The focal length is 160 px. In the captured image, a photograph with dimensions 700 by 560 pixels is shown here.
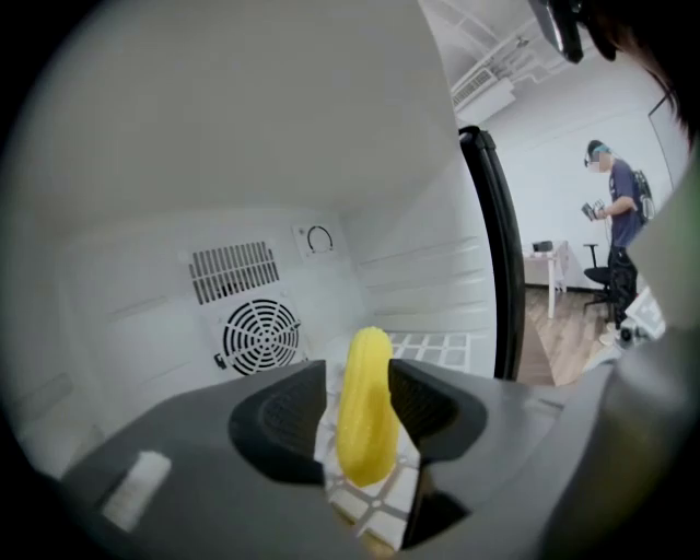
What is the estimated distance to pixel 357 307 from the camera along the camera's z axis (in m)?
0.301

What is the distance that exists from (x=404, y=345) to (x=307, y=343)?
0.442 ft

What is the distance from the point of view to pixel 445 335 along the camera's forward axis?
0.212 meters

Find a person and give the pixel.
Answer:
(617,207)

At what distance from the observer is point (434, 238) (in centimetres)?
20.6

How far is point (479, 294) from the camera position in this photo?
18.8 cm

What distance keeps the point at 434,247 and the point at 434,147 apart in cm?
12.6

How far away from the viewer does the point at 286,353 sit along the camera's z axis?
186 millimetres

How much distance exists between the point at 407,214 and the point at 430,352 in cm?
18.8

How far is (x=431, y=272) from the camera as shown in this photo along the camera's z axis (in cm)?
22.0

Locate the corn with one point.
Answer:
[365, 411]

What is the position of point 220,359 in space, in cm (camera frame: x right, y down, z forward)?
(-13.4, 8.2, 13.0)

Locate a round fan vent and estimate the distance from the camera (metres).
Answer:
(259, 335), 0.166 metres

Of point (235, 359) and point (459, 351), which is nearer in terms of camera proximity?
point (235, 359)

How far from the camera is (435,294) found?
8.80 inches

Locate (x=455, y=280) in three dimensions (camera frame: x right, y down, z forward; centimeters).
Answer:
(13.8, 0.3, 20.3)

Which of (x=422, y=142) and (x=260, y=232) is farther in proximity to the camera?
(x=260, y=232)

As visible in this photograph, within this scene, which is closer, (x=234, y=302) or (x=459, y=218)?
(x=234, y=302)

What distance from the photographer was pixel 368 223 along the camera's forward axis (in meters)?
0.258

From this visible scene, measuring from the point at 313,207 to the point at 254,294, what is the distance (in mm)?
156
